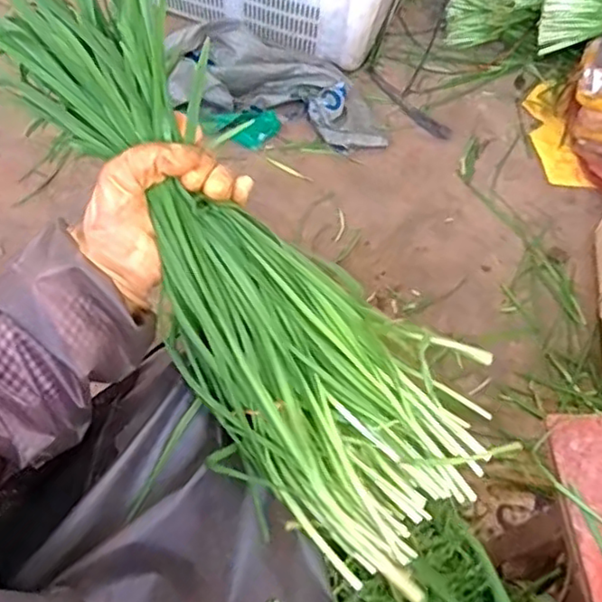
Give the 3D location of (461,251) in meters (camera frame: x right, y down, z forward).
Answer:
(0.290, -0.094, 1.239)

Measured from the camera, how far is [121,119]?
413 millimetres

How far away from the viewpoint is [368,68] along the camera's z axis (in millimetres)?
1459

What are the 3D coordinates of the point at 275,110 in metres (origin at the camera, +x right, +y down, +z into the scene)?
(-0.056, -0.399, 1.338)

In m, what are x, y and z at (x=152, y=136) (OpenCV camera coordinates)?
(-0.099, -0.110, 0.417)

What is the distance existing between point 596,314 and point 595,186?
0.289 meters

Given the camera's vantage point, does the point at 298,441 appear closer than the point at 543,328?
Yes

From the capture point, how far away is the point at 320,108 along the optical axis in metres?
1.315

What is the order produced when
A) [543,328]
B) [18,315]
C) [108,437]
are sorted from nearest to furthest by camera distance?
[18,315], [108,437], [543,328]

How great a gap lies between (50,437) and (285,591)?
211mm

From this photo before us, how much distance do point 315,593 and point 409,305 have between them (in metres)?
0.723

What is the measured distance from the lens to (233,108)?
129.3 cm

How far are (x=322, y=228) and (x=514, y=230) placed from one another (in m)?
0.368

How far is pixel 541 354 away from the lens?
114.5cm

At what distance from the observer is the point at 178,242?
1.362 feet

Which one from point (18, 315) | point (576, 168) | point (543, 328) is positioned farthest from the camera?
point (576, 168)

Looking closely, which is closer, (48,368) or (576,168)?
(48,368)

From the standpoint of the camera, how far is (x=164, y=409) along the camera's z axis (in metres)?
0.467

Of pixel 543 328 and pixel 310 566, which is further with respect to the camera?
pixel 543 328

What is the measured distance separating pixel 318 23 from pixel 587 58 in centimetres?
53.3

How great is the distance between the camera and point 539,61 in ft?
5.017

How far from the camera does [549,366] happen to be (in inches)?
44.74

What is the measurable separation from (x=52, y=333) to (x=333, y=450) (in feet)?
0.618
